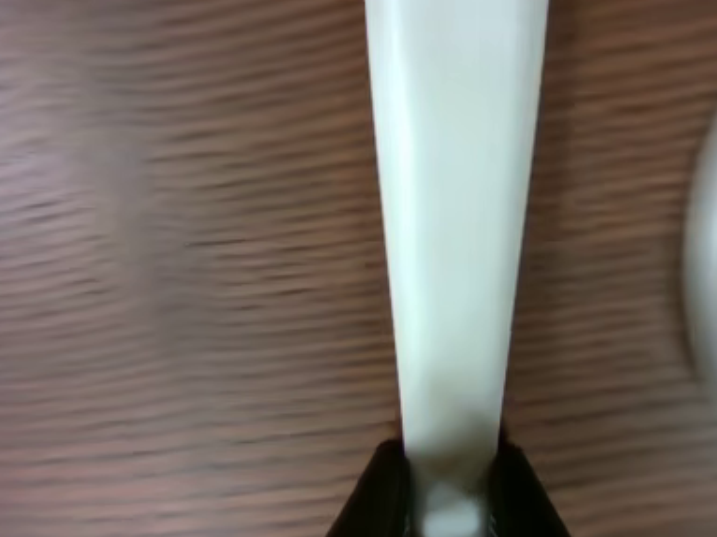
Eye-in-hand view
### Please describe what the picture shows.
A long, smooth white object lies on a surface with a wood-grain pattern, with dark gripper tips at the bottom edge and part of a blurry white rounded object at the right edge.

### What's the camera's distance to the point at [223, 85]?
84 mm.

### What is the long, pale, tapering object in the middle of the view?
Possibly a utensil handle

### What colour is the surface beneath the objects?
The surface is brown.

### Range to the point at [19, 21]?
86 mm.

